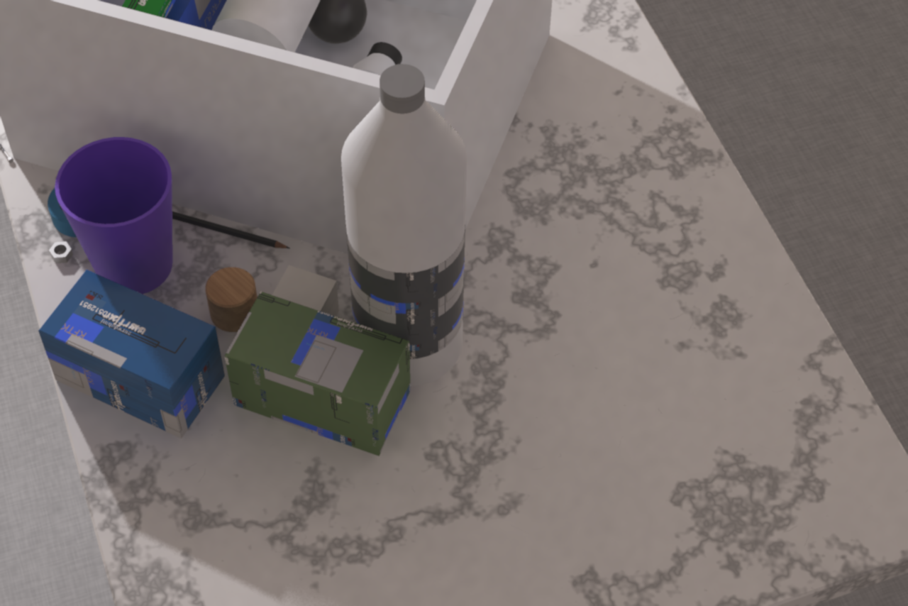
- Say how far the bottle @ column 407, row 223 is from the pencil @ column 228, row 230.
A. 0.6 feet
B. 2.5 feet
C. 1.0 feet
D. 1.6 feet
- C
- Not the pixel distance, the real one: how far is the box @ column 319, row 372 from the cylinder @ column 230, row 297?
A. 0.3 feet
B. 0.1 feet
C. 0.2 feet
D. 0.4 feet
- D
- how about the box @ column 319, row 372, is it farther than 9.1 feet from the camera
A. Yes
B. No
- B
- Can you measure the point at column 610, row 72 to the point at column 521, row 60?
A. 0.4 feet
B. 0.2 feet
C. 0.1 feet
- A
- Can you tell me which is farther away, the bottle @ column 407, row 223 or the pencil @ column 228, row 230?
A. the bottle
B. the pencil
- B
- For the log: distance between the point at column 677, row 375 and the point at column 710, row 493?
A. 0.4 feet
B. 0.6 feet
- A
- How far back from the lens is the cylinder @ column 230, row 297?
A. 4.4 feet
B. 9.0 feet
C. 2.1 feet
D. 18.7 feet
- A
